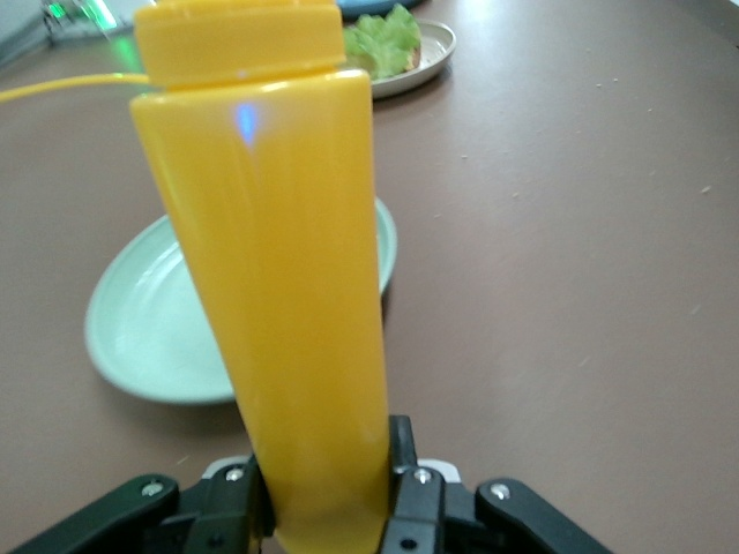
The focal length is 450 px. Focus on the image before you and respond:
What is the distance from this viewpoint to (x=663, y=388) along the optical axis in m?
0.212

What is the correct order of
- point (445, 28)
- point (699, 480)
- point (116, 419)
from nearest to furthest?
point (699, 480), point (116, 419), point (445, 28)

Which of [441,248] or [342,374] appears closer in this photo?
[342,374]

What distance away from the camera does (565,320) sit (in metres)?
0.248

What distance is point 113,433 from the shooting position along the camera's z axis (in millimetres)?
245

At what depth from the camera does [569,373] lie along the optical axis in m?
0.226

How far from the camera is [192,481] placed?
21.8 cm

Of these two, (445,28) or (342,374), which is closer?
(342,374)

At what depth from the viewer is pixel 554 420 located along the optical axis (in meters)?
0.210

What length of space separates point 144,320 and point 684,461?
11.98 inches

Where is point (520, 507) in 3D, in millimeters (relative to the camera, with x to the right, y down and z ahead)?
(34, 53, 103)

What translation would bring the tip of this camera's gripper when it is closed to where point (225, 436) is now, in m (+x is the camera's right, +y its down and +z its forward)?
(-0.066, 0.023, 0.068)

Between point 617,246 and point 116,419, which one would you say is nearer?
point 116,419

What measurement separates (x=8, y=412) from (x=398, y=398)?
0.778ft

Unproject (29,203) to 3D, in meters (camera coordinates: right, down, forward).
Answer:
(-0.348, -0.076, 0.449)

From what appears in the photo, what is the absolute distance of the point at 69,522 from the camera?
9.8cm

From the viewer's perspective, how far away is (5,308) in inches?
13.33

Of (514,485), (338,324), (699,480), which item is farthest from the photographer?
(699,480)

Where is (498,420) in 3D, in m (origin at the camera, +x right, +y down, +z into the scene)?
(0.061, 0.068, 0.215)

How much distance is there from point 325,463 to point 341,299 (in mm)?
46

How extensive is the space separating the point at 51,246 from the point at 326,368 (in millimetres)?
407

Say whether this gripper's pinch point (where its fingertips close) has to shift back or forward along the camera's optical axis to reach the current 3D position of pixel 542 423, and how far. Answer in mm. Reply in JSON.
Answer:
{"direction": "forward", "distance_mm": 46}

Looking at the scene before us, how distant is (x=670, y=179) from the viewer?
0.315 meters

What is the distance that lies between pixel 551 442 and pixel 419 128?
313 millimetres

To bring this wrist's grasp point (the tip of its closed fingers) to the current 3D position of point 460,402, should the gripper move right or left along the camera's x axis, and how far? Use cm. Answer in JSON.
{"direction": "right", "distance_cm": 5.5}

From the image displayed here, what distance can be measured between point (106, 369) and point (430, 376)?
17.7 centimetres

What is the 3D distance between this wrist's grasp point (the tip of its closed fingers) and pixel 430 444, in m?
0.064
